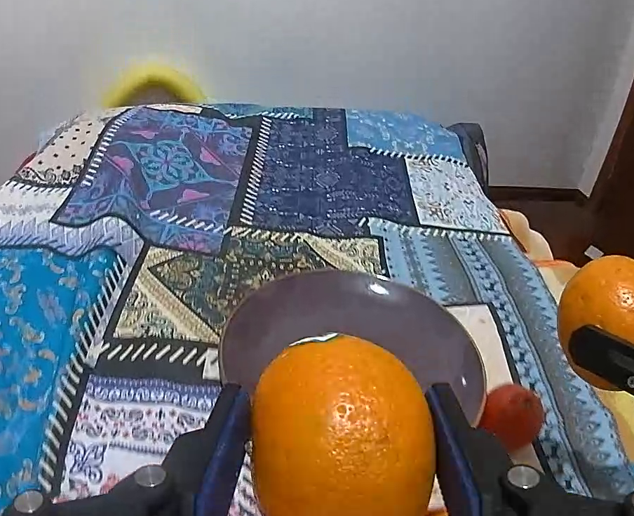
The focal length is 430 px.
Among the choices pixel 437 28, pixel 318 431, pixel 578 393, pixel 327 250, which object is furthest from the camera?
pixel 437 28

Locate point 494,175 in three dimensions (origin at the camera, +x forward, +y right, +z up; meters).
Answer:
(1.829, 0.804, 0.383)

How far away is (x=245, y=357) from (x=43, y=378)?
151 mm

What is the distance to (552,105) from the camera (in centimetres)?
165.7

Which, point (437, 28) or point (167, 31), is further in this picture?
point (437, 28)

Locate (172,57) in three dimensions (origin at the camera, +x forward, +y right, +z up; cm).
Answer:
(115.7, -43.9, 60.9)

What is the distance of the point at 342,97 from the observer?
4.611 feet

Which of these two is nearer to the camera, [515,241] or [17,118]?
[515,241]

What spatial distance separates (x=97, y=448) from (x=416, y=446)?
224mm

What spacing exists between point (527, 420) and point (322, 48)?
1.295 metres

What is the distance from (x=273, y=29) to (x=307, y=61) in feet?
0.518

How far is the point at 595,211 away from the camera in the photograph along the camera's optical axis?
1950mm

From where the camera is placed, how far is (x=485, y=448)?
82mm

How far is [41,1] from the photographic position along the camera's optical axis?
897 millimetres

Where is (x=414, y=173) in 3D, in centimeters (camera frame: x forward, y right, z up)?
(57.6, 13.3, 11.8)

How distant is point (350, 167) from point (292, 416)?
1.634 feet

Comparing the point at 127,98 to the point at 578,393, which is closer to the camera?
the point at 578,393

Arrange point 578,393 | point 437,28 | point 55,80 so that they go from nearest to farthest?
point 578,393
point 55,80
point 437,28

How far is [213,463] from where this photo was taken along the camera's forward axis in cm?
8.0

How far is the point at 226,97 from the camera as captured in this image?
1291 millimetres

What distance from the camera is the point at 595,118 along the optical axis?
177.5cm

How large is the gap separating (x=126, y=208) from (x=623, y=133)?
2.227m

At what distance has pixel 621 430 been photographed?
0.281 metres
